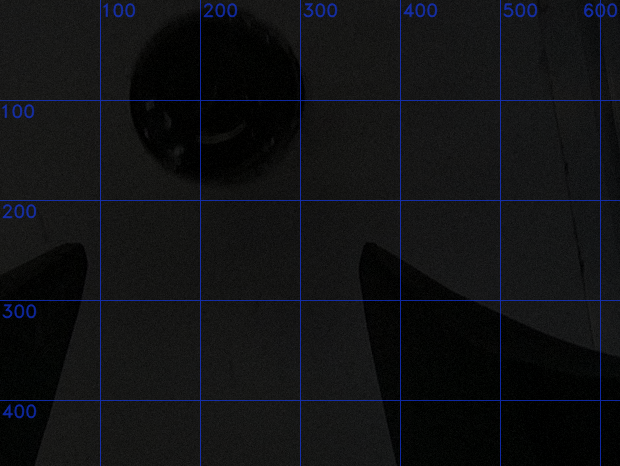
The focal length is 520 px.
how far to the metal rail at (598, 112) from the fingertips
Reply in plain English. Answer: Something like 24.0 centimetres.
